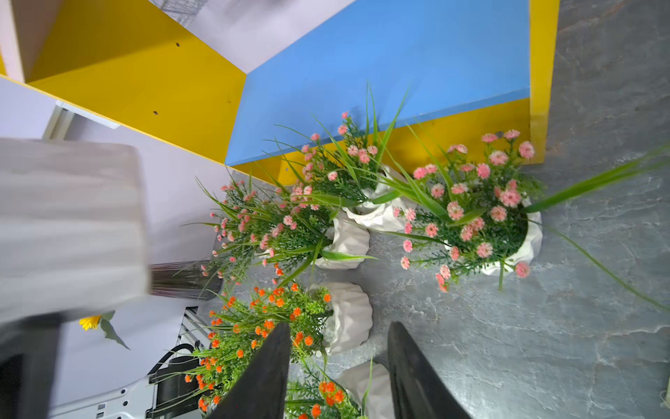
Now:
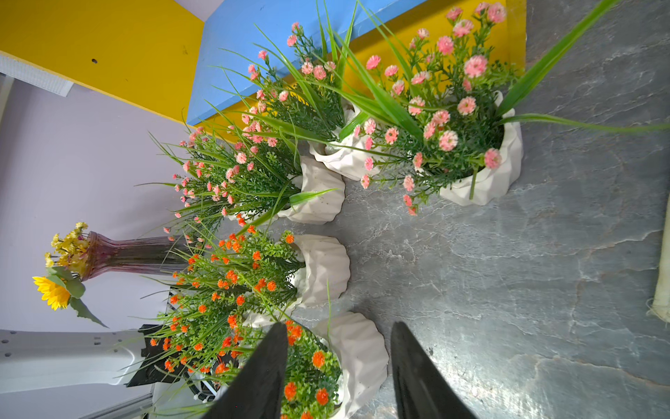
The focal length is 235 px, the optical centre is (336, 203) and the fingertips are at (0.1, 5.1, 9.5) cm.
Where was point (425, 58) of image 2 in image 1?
[462, 166]
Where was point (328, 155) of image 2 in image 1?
[360, 214]
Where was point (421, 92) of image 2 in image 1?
[459, 198]
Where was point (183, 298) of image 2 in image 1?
[221, 340]
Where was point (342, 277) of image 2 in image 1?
[365, 327]
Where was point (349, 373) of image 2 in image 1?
out of view
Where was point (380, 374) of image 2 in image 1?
out of view
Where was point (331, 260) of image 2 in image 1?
[357, 311]
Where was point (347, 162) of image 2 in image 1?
[377, 222]
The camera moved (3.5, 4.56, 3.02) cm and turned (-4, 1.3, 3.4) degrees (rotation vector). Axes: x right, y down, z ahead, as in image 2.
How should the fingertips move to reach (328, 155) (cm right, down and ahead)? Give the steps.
In image 1: (360, 214)
Lens distortion: small, but non-square pixels can throw off triangulation
Depth by eye ≈ 31.4 cm
Right of the camera ≈ -1.1 cm
Down from the camera ≈ -6.0 cm
From the fingertips = (right, down, depth) - fingertips = (-1.1, -6.0, 31.4) - (0.1, 5.1, 9.5) = (-1.2, -11.1, 21.9) cm
Between the fingers? no
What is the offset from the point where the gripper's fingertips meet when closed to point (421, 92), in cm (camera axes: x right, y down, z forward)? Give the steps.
In image 1: (459, 198)
Lens distortion: small, but non-square pixels can throw off triangulation
Depth by eye ≈ 15.3 cm
Right of the camera ≈ 5.5 cm
Down from the camera ≈ -6.7 cm
From the fingertips = (right, down, depth) - fingertips = (5.5, -6.7, 15.3) - (0.1, 5.1, 9.5) = (5.4, -11.8, 5.8) cm
Between the fingers? no
